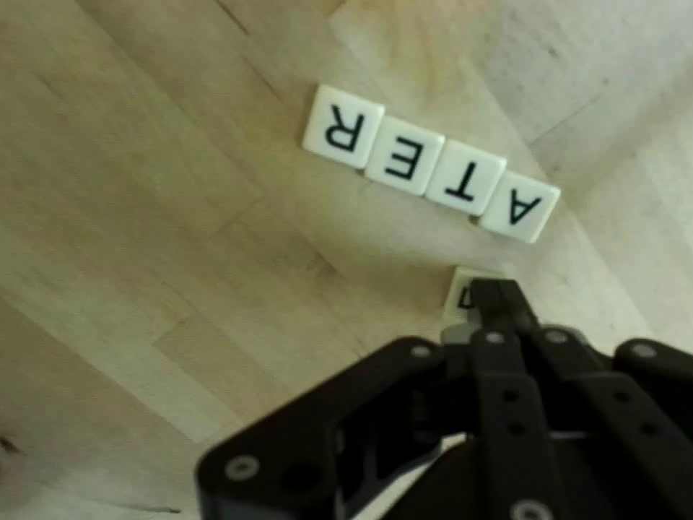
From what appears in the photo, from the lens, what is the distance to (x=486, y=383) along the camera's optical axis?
99 mm

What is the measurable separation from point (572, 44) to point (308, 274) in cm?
10.2

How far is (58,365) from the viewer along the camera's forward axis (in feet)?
0.657

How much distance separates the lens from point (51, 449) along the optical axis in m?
0.221

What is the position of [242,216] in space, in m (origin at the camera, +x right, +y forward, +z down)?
(-0.032, 0.167, -0.013)

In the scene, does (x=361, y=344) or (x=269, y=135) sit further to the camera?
(x=361, y=344)

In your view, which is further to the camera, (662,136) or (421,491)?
(662,136)

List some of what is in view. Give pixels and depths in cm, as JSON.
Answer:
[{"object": "single tile", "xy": [461, 292], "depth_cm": 17.3}]

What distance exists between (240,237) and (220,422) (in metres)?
0.080

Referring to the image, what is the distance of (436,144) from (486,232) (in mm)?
34

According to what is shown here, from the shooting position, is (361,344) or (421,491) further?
(361,344)

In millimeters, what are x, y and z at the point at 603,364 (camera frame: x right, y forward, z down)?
(60, 119, 24)

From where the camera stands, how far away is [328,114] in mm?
145

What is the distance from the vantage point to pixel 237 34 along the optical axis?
0.467ft

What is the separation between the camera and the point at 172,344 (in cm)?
19.2

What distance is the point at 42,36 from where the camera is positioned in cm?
14.7

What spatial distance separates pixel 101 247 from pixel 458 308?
117 mm

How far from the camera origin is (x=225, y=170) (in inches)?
6.32
